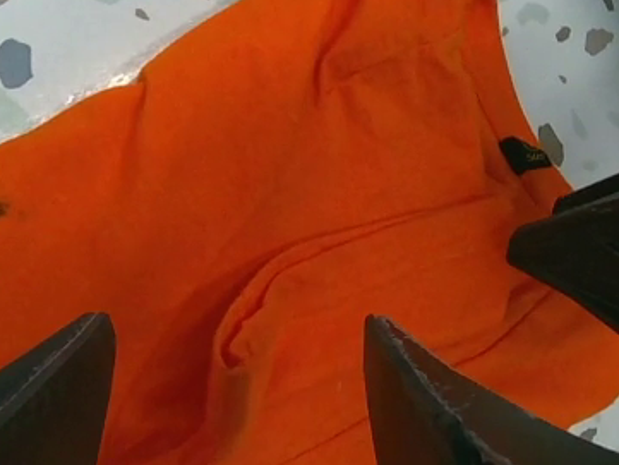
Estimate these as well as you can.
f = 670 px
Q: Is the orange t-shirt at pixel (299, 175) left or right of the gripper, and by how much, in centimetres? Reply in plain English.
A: Laterally, the orange t-shirt at pixel (299, 175) lies away from the gripper tips by 1.8 centimeters right.
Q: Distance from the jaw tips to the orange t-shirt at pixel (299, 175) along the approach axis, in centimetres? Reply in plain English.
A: The orange t-shirt at pixel (299, 175) lies ahead of the gripper tips, along the gripper axis, by 8.6 centimeters.
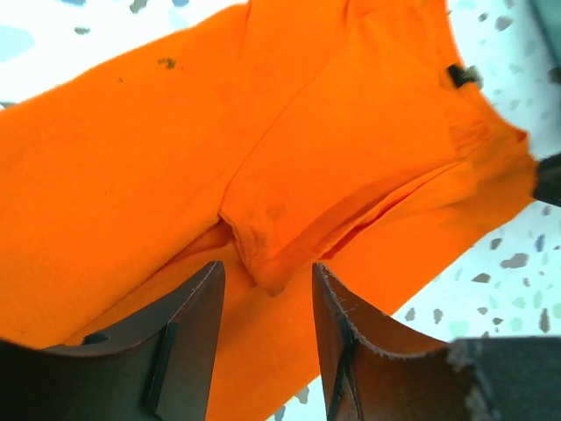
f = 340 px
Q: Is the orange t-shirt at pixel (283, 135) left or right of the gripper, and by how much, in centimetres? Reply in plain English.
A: Laterally, the orange t-shirt at pixel (283, 135) lies away from the gripper tips by 0.7 centimeters right.
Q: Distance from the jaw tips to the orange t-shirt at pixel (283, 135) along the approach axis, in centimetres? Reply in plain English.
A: The orange t-shirt at pixel (283, 135) lies ahead of the gripper tips, along the gripper axis, by 8.7 centimeters.
